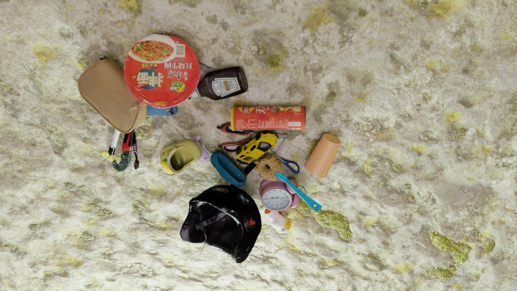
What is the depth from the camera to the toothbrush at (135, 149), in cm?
118.1
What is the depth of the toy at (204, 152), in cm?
116.3
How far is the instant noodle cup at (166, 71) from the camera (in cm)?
98.1
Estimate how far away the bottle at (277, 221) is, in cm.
129.6
